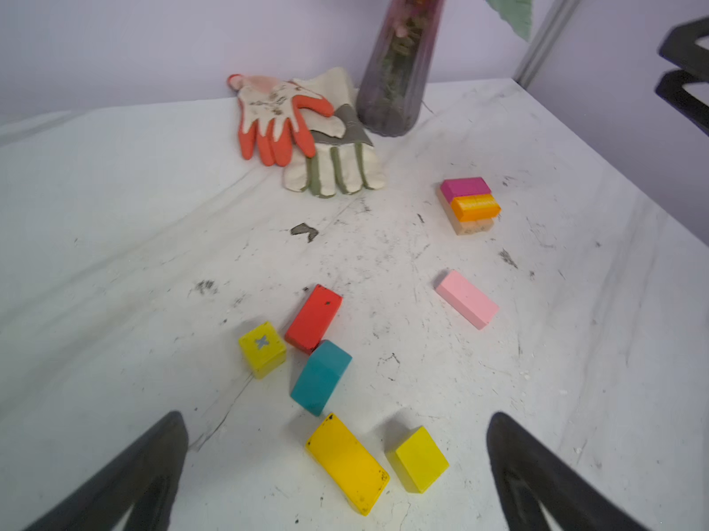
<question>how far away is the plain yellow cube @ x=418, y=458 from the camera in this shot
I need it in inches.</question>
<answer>8.7</answer>
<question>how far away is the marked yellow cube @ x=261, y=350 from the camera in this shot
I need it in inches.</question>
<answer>9.5</answer>
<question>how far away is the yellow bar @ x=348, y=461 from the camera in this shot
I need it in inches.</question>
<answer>8.4</answer>
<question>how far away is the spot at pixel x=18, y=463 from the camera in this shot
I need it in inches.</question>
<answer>7.8</answer>
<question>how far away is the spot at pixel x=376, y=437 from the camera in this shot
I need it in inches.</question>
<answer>9.9</answer>
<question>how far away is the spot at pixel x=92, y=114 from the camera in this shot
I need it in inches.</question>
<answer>15.2</answer>
